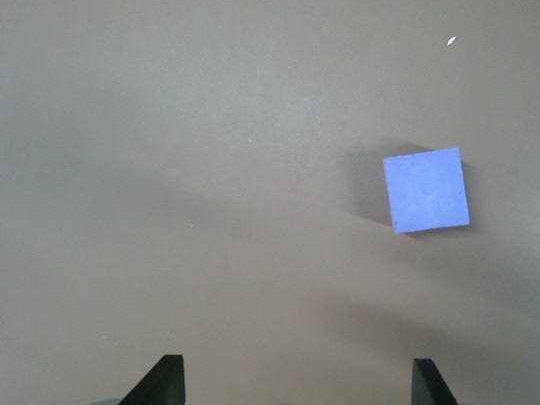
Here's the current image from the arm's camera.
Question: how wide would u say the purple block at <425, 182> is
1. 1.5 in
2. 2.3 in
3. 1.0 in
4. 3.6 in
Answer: 2

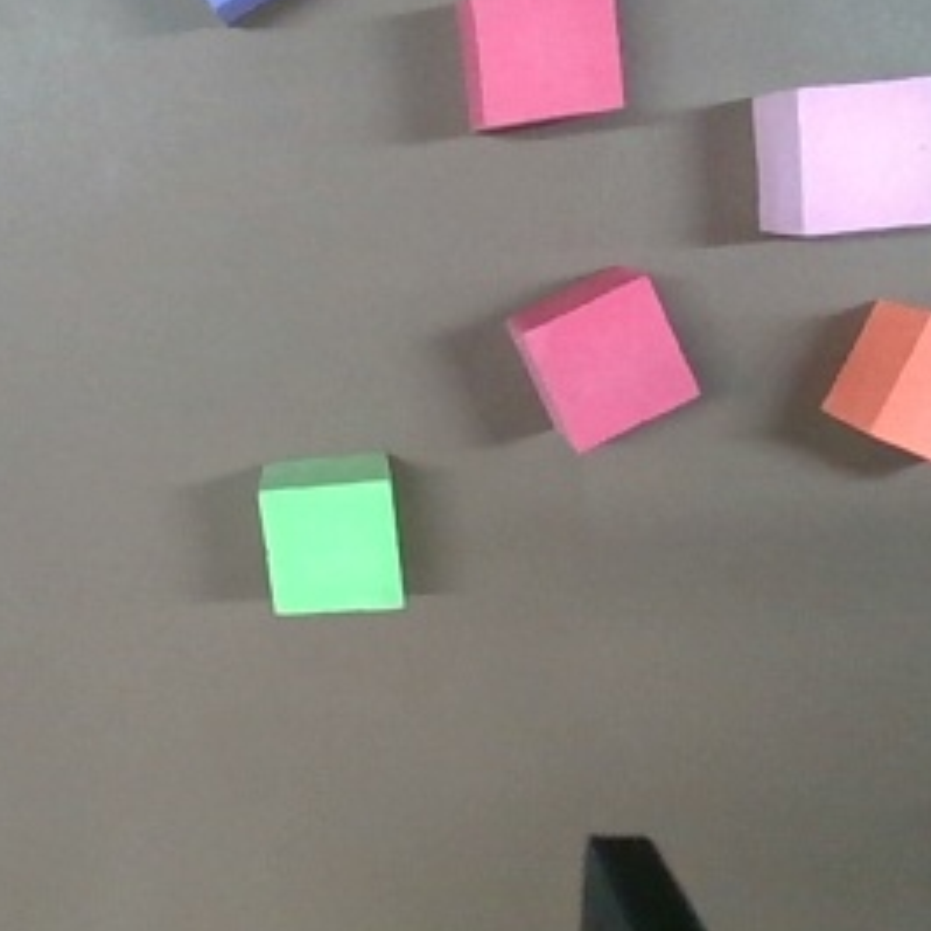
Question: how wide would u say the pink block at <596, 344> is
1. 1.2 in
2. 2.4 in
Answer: 2

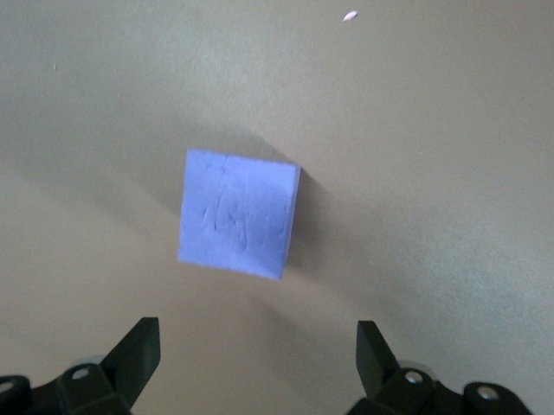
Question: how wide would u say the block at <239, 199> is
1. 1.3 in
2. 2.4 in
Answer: 2

